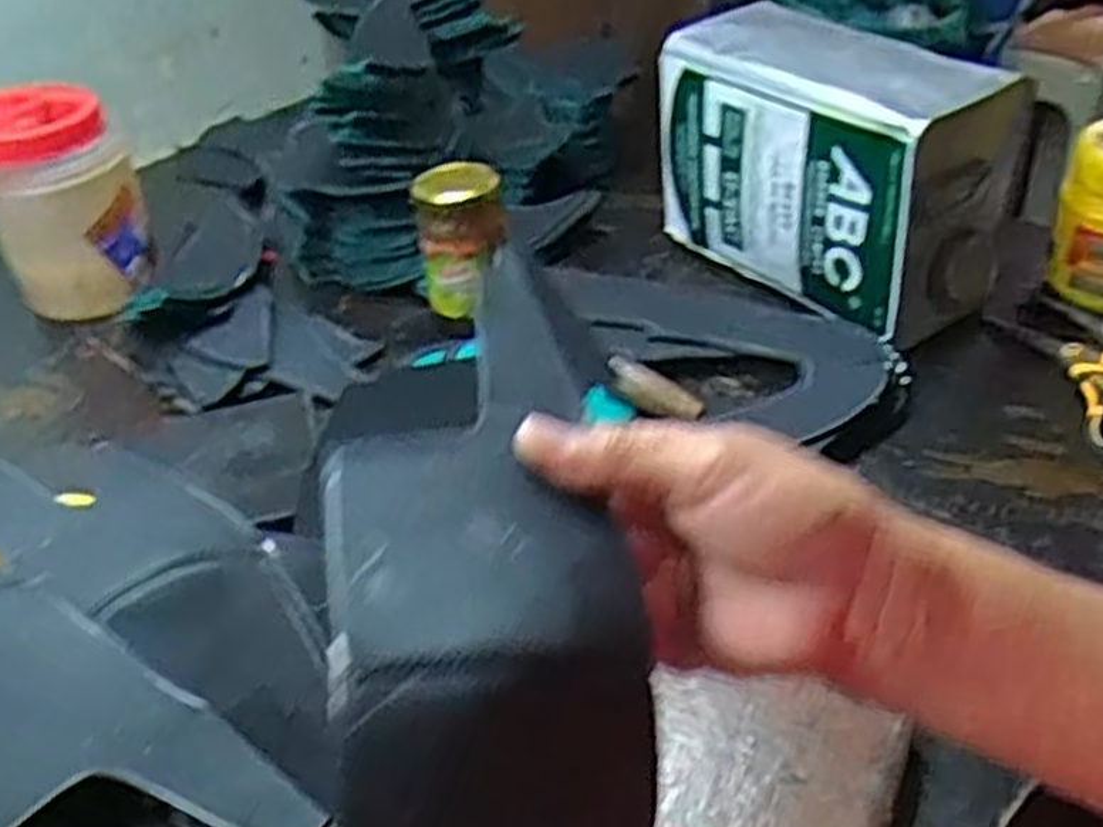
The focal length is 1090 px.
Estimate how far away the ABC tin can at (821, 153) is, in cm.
76.0
